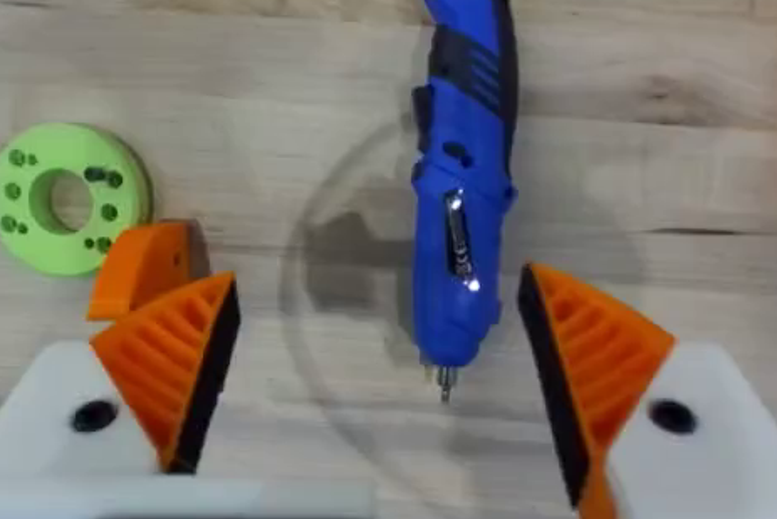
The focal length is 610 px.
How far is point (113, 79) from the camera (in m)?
0.359
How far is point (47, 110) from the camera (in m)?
0.363
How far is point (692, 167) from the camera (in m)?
0.345
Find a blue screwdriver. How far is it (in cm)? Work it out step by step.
Pixel: (467, 96)
Endpoints: (415, 189), (514, 191)
Size in pixels = √((514 - 415)² + (191 - 189)²) = 99 px
True size ≈ 5.2 cm
Distance from the camera = focal length × true size / size in pixels = 610 × 5.2 / 99 = 32.0 cm
